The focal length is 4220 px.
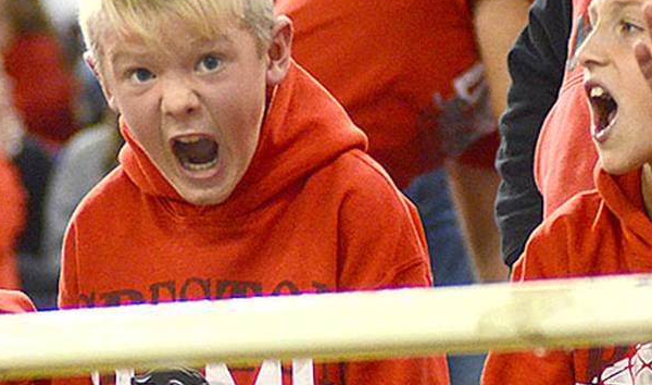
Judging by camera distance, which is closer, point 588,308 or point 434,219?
point 588,308

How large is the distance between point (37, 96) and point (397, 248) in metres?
9.14

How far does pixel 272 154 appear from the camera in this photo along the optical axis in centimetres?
523

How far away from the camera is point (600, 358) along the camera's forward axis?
185 inches

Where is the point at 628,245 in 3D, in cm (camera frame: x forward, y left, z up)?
(467, -34, -6)

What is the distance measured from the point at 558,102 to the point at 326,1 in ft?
4.56

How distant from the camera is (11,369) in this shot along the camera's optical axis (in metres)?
3.40

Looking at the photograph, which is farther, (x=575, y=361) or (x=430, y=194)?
(x=430, y=194)

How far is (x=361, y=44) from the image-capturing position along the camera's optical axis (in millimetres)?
6992

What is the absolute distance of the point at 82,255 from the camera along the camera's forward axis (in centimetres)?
537

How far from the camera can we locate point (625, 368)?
183 inches

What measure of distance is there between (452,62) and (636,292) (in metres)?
3.88

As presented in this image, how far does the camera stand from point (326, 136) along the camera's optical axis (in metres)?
5.28

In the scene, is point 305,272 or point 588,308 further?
point 305,272

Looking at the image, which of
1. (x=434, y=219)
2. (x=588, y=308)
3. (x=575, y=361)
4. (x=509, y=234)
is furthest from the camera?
(x=434, y=219)

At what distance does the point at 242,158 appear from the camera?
517 cm

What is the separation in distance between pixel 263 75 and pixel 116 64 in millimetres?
200

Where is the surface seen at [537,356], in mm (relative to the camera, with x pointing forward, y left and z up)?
(4776, -239, -185)

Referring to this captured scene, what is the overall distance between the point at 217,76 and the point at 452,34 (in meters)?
1.96

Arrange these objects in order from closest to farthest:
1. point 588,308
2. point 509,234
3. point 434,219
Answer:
1. point 588,308
2. point 509,234
3. point 434,219

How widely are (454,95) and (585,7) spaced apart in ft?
5.26

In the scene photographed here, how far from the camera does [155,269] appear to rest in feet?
17.3

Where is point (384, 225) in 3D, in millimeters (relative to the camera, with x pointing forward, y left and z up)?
(5191, -71, -41)
